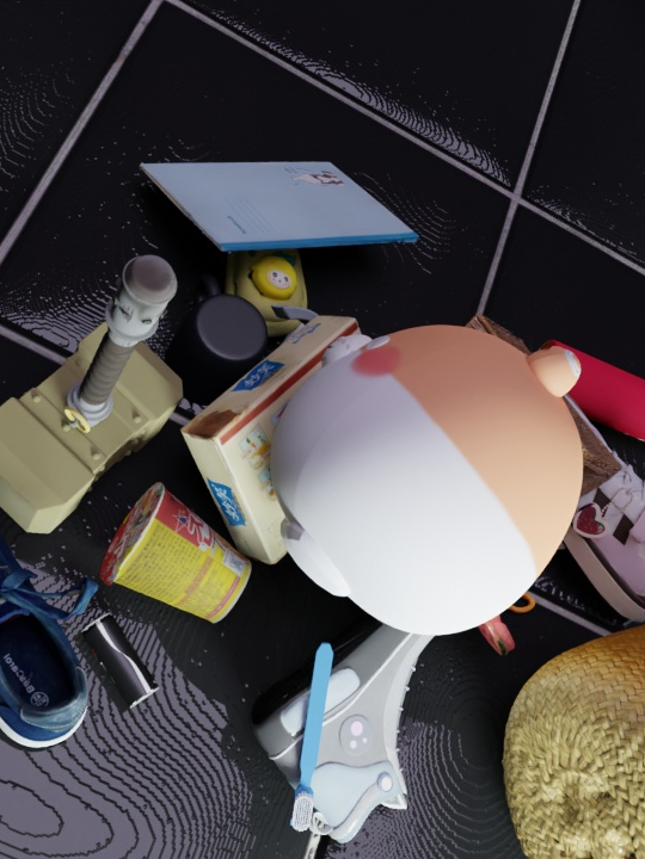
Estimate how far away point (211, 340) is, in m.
1.052
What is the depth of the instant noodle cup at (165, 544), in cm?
99.7
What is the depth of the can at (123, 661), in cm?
96.8
